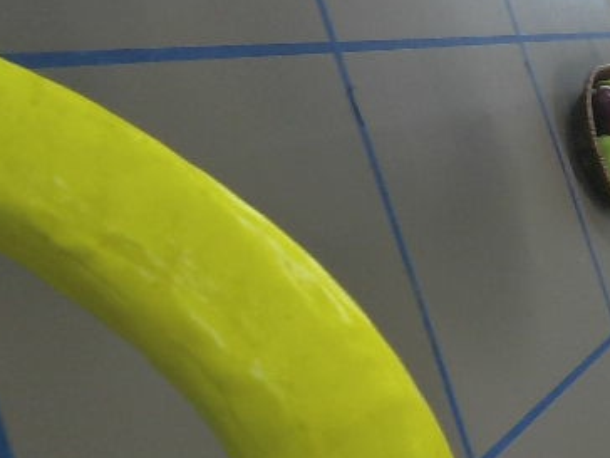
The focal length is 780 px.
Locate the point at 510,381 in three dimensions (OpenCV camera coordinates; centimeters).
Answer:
(20.5, 15.2, 77.9)

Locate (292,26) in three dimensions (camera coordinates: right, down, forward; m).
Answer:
(-0.011, -0.172, 0.656)

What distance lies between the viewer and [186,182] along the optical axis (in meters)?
0.143

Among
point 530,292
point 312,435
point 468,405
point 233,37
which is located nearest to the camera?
point 312,435

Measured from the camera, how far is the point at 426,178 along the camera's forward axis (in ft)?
2.469

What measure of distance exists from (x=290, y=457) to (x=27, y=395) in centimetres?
32.6

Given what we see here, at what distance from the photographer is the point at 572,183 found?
1003 millimetres

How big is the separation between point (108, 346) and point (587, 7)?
1.013 metres

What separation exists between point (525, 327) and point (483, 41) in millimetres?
340

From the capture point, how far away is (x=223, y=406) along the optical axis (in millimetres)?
139

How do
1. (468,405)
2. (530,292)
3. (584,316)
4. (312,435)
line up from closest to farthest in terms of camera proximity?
(312,435) → (468,405) → (530,292) → (584,316)

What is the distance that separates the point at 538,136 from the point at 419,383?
0.426m

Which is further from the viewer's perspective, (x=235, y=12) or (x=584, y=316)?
(x=584, y=316)

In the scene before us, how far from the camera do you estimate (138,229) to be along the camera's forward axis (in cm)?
13.7

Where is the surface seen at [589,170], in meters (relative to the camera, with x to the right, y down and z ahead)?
(0.381, -0.079, 1.033)

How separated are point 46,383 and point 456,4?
650mm

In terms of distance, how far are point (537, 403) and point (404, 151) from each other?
0.988ft

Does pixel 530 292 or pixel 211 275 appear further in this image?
pixel 530 292

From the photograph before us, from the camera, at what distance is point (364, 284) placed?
647 millimetres

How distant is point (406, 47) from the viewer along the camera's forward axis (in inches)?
30.87

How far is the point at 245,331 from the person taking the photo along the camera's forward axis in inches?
5.34

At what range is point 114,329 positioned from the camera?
14.9 cm

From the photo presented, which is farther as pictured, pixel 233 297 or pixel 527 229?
pixel 527 229
